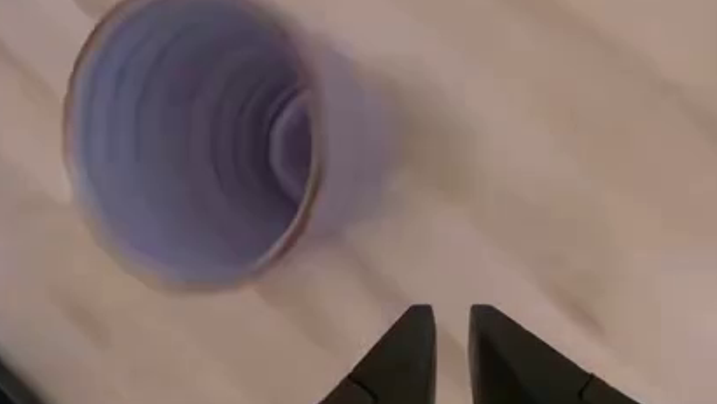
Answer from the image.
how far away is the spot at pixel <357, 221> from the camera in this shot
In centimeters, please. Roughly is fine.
The range from the camera to the spot at pixel <357, 221> is 26 cm.

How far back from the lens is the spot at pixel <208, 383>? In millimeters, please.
The spot at pixel <208, 383> is at a depth of 290 mm.

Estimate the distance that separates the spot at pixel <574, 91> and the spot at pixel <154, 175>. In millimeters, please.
The distance from the spot at pixel <574, 91> to the spot at pixel <154, 175> is 159 mm.

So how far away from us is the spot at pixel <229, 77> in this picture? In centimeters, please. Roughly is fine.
Relative to the camera, the spot at pixel <229, 77> sits at a depth of 22 cm.

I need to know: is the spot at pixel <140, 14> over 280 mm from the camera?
nope

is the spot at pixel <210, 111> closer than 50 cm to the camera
yep

